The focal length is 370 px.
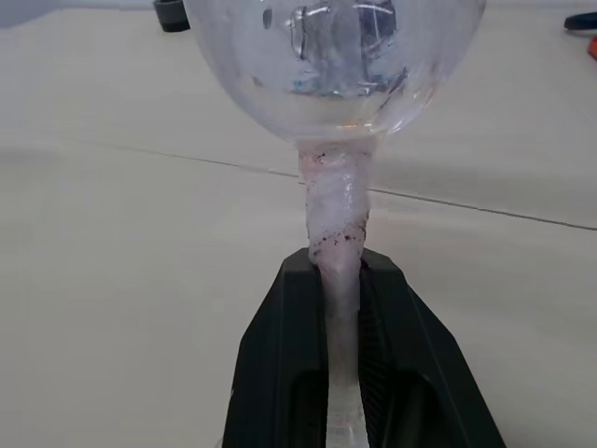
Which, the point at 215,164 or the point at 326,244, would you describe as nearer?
the point at 326,244

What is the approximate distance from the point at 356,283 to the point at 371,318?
1.1cm

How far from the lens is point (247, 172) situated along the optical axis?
23.5cm

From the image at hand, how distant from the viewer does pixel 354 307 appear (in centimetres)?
7.7

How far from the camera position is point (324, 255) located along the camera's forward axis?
0.259 ft

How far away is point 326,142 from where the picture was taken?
8.4 centimetres

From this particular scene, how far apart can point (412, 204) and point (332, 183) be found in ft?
0.427

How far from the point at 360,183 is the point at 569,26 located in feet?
1.374

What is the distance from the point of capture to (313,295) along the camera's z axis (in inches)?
2.74

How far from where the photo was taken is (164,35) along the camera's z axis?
0.482 metres

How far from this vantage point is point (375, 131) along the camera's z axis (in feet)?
0.296

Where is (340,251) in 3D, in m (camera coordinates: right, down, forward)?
(0.010, 0.005, 0.078)

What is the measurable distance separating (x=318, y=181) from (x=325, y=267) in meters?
0.019

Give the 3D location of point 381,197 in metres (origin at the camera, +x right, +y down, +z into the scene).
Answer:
(0.049, -0.016, 0.205)

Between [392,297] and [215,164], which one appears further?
[215,164]

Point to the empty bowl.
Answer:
[336, 57]

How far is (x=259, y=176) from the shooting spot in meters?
0.230

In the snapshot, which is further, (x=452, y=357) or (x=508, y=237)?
(x=508, y=237)
